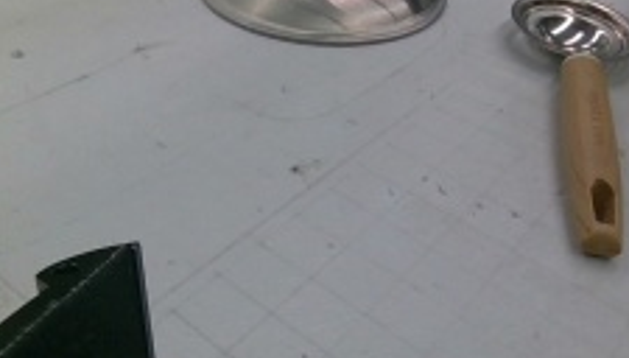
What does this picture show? A utensil with a wooden handle and a shiny metal head lies on a marked, pale gridded surface, with part of a round metal object at the top and a dark piece at the lower left.
checking depth order, the point at (445,43) or the point at (532,155) nearer the camera? point at (532,155)
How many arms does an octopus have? An octopus has eight arms.
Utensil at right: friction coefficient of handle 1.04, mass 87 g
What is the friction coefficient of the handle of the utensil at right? The friction coefficient of its handle is 1.04.
What's the depth of the white gridded mat located at (208,205) in this frame? I need it in millimeters. 235
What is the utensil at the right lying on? A pale surface with grid lines
Give me the range from the camera to the point located at (585,107). I need it in millimeters. 271
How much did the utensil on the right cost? Can't tell from the photo
what is distance of the point at (317,90) to the camera
I need it in millimeters. 302
